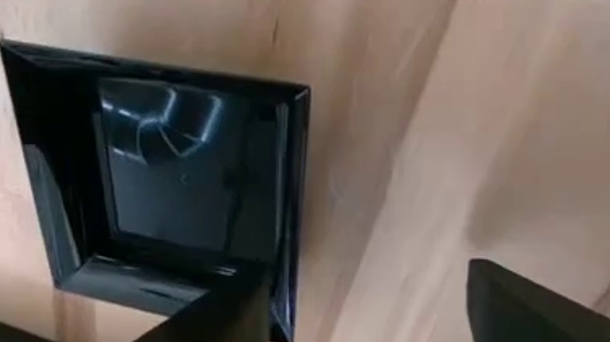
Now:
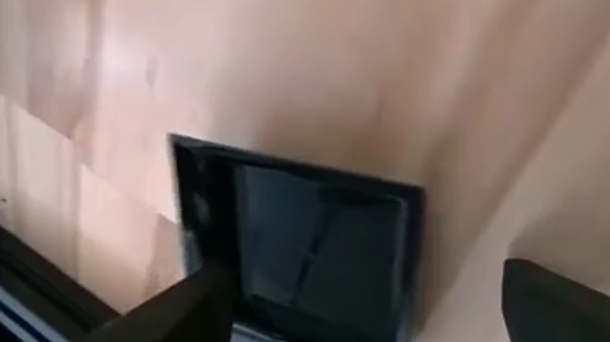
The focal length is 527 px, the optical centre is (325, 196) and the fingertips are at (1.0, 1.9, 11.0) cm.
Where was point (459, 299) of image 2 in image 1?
[392, 215]
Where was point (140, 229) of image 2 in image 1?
[25, 227]
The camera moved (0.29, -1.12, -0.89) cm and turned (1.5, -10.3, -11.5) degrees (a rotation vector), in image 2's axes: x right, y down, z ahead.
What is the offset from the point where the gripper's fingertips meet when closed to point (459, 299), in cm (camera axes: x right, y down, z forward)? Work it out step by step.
Match in image 1: (392, 215)
Lens distortion: small
Without the rotation = (392, 215) rotated by (-1.5, 10.3, 11.5) degrees = (484, 253)
Shift in y = 253 − 299 = -46 px
Pixels from centre = 253 − 196 = 57 px
Depth = (focal length × move down − pixels from centre × move ahead) / shift = (527 × (-1.12) − 57 × (-0.89)) / (-46) = (-590.24 − (-50.73)) / (-46) = -539.51 / (-46) = 11.7 cm
Right of the camera = (x − centre x) × depth / focal length = (459 − 325) × 11.7 / 527 = 3.0 cm
Down from the camera = (y − centre y) × depth / focal length = (299 − 196) × 11.7 / 527 = 2.3 cm
Offset = (right, down, depth) − fingertips = (3.0, 2.3, 11.7) − (1.0, 1.9, 11.0) = (2.0, 0.4, 0.7) cm
Is that point where the fingertips would close? maybe
